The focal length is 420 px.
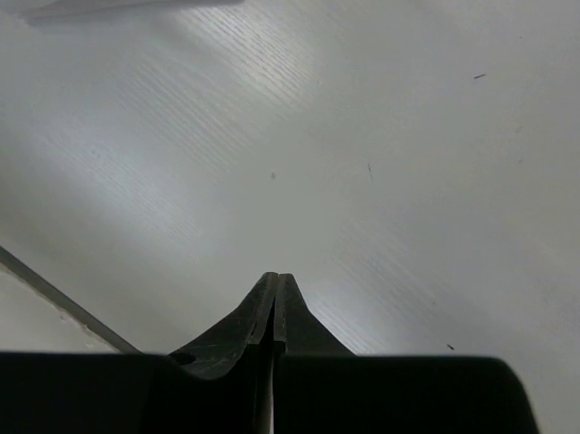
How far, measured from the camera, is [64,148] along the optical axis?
329mm

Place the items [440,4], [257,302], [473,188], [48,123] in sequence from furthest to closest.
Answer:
[48,123] > [473,188] > [440,4] > [257,302]

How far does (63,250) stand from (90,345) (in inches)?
3.39

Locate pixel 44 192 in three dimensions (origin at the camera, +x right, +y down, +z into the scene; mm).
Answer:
(-201, -20, 339)

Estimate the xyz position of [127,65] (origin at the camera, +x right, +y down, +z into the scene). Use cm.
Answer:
(-12.0, -11.2, 31.0)

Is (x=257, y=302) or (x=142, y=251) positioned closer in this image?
(x=257, y=302)

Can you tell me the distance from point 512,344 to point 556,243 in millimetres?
86

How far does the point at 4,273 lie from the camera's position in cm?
35.2

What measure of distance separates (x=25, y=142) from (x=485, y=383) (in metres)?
0.382

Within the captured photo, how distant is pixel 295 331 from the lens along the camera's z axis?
9.0 centimetres

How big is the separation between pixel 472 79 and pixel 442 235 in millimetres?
112

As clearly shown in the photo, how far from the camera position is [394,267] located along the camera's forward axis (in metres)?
0.320

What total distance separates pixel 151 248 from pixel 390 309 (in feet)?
0.654

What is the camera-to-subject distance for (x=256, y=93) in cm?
30.5

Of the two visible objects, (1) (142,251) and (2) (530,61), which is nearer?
(2) (530,61)

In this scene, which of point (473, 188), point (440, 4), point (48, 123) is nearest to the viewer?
point (440, 4)

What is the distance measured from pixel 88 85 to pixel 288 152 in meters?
0.160

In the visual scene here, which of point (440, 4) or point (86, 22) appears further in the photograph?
point (86, 22)

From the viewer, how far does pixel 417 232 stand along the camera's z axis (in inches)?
12.31

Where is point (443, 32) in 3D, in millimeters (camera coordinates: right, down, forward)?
(104, -126, 283)

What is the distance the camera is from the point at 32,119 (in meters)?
0.327

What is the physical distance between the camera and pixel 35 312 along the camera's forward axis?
0.358 meters

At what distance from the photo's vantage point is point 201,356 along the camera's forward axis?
75mm
